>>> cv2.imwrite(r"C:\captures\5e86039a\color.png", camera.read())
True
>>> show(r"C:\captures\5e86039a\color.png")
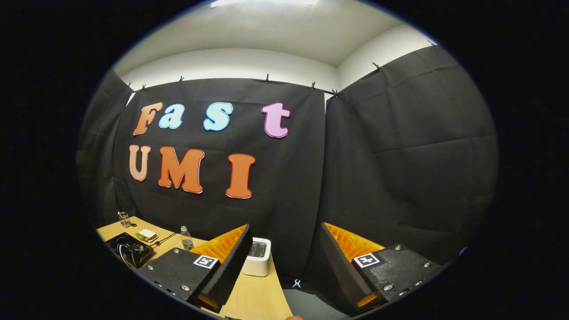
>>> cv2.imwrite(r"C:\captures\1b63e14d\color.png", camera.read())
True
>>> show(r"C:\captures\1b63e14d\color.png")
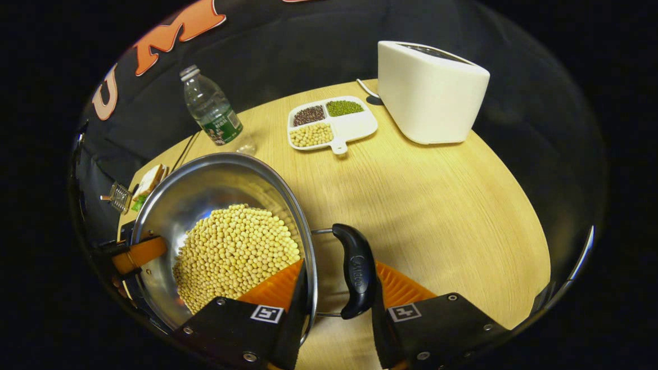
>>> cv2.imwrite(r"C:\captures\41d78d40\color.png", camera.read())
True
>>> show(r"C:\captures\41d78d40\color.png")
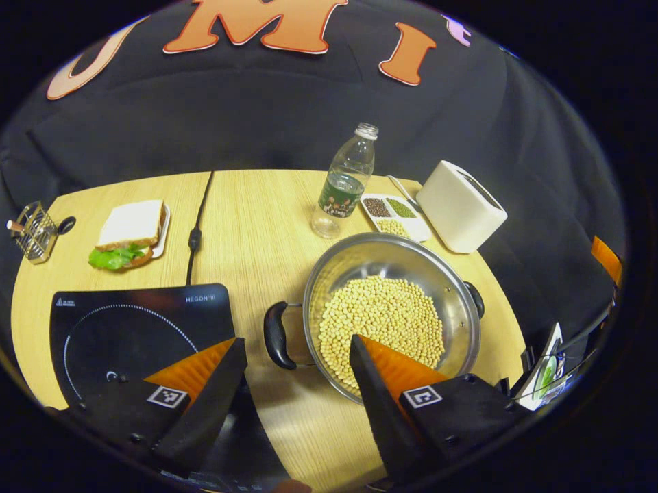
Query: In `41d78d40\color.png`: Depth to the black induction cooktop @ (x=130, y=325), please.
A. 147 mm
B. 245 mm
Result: A
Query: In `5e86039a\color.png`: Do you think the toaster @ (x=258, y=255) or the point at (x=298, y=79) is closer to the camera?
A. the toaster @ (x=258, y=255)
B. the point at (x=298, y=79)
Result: A
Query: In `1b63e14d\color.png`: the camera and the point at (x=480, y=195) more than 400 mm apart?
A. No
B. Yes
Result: A
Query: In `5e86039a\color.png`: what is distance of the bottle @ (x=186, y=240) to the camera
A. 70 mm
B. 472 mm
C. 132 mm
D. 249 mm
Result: B
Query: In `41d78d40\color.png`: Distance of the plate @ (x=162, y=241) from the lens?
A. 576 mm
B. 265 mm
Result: B
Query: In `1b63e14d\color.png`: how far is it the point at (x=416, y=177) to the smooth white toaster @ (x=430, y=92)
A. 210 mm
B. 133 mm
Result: B
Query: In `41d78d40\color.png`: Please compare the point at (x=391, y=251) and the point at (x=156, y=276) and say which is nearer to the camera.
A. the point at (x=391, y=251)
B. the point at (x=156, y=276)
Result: B
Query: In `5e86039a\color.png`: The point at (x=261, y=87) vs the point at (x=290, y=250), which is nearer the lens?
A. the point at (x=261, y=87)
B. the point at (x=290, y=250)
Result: B
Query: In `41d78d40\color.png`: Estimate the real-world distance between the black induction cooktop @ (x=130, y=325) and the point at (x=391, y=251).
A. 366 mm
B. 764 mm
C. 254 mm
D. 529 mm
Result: A
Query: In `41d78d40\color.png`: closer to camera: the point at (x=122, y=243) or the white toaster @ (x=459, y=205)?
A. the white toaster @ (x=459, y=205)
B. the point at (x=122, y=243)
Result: B
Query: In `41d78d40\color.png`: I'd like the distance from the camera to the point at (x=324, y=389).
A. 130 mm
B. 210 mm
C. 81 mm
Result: B
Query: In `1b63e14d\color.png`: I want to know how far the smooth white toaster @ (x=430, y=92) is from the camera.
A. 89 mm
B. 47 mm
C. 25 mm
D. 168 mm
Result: D
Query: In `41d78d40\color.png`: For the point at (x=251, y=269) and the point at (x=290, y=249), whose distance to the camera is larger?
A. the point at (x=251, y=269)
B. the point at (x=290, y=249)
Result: B
